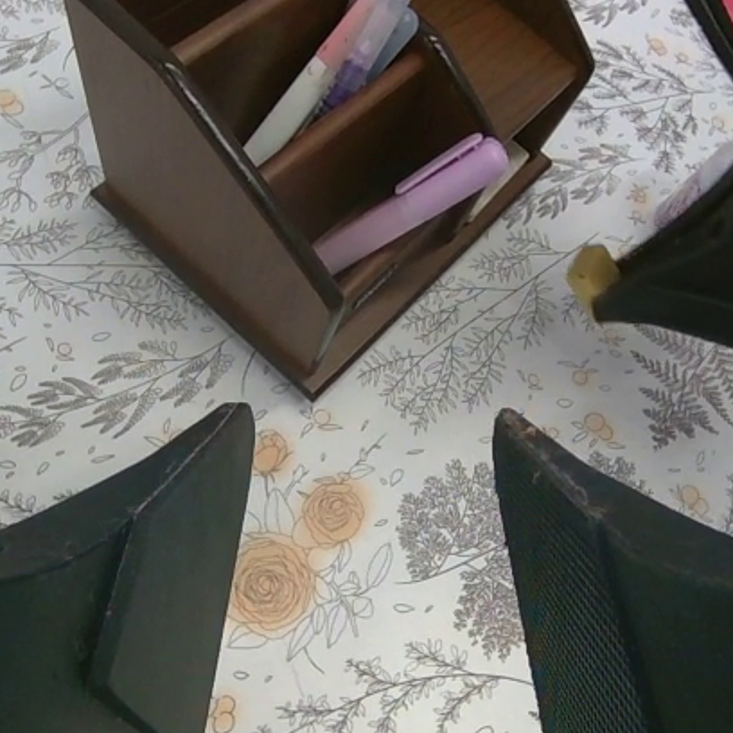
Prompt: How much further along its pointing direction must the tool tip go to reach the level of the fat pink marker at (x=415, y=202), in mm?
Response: 143 millimetres more.

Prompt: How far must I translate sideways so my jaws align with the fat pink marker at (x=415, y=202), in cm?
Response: It comes to 1.7 centimetres right.

